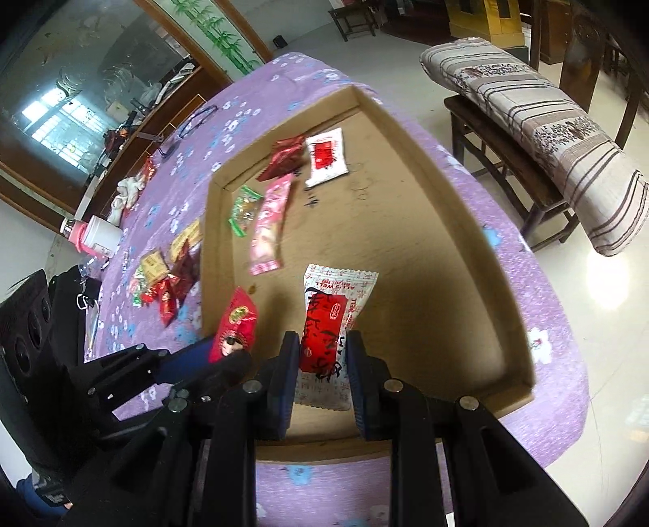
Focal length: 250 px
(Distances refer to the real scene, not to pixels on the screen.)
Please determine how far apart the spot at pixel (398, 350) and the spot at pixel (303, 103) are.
34.9 cm
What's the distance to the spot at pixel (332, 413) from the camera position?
15.0 cm
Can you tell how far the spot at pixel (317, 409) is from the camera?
15.6 cm
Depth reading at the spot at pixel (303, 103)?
30.8 cm
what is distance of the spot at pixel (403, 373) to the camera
13.8 cm
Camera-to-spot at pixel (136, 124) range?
85.4 cm
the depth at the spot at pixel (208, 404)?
7.2 cm
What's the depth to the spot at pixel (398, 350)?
14.5 cm
